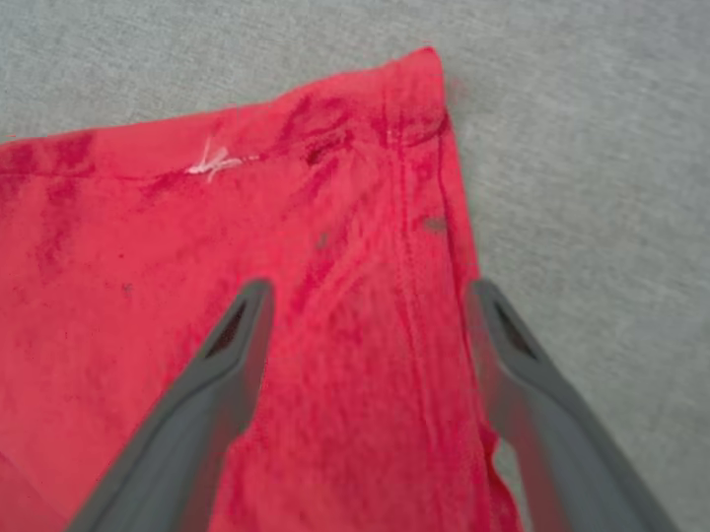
camera range to the surface at (12, 130): 18.8cm.
the surface at (346, 250) distance from the surface at (136, 289): 7.7cm.
the surface at (224, 350) / the surface at (51, 432) distance: 12.4cm.
the surface at (224, 350) depth from viewpoint: 8.4cm.
direct distance the surface at (491, 16)–the surface at (21, 137): 18.5cm.
depth reading for the surface at (51, 432): 16.6cm.
